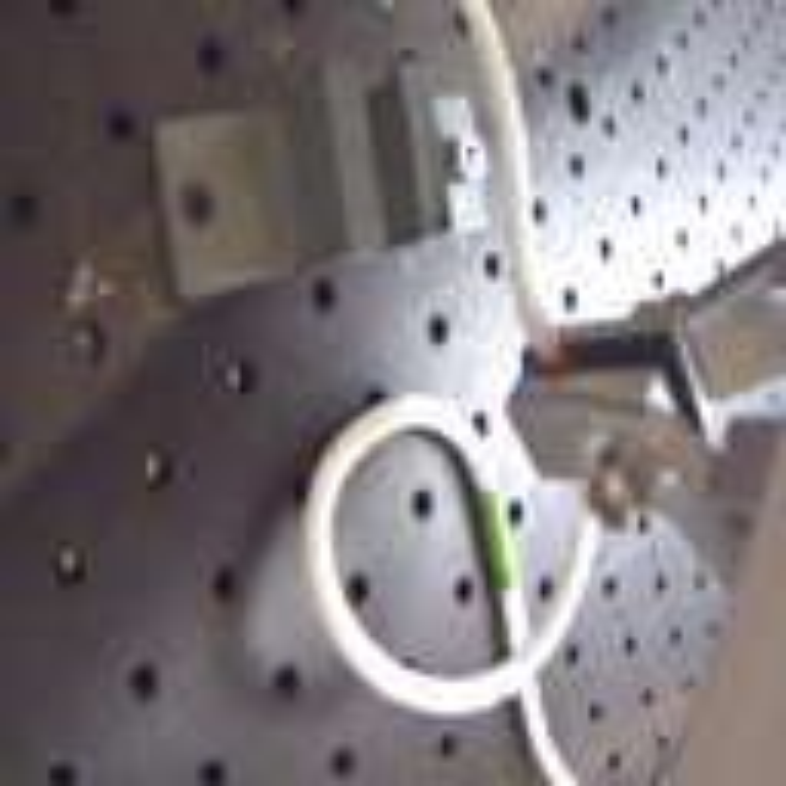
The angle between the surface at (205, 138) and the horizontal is 2 degrees.
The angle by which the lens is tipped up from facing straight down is 35 degrees.
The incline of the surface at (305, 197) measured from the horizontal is 89 degrees.
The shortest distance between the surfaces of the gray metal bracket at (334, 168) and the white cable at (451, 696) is 27 millimeters.
